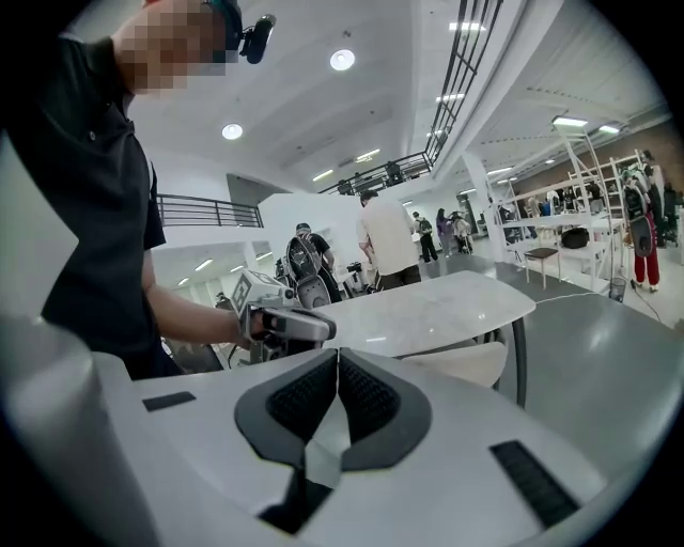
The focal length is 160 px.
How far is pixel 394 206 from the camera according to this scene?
1323 mm

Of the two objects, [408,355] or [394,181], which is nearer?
[408,355]

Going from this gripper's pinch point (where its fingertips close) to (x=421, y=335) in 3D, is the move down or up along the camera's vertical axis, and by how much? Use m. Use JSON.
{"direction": "down", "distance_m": 0.159}

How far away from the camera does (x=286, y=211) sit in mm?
4555

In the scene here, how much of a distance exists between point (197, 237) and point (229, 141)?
12.172ft

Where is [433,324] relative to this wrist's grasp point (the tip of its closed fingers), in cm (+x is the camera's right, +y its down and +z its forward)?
(33.0, 13.4, 40.3)

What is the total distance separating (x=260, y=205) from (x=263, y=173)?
6.139ft

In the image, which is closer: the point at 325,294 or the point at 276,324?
the point at 276,324

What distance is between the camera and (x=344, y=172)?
25.493 feet

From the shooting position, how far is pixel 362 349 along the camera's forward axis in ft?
1.70

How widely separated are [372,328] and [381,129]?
8.03 metres

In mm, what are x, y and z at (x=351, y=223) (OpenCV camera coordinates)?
(246, -1281, 4227)

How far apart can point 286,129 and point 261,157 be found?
1.63 meters

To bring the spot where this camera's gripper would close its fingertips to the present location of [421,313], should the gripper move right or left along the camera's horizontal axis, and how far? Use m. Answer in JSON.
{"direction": "right", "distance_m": 0.338}

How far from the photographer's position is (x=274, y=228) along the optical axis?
4813 mm

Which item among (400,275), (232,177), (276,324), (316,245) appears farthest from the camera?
(232,177)

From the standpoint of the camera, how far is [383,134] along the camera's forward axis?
570.8 centimetres

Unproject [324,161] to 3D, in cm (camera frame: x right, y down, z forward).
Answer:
(-86.2, -537.7, 698.7)

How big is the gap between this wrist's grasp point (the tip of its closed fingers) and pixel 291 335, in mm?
114

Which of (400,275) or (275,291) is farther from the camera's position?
(400,275)

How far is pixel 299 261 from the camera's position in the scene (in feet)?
5.46

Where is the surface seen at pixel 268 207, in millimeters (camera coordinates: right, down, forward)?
(-2365, -2058, 4750)

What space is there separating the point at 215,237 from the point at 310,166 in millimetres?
5872

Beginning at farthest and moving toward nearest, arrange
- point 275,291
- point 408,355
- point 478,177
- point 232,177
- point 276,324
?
point 232,177, point 478,177, point 408,355, point 275,291, point 276,324

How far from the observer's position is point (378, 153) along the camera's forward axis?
7157mm

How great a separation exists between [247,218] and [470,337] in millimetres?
5982

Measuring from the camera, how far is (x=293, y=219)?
4.53m
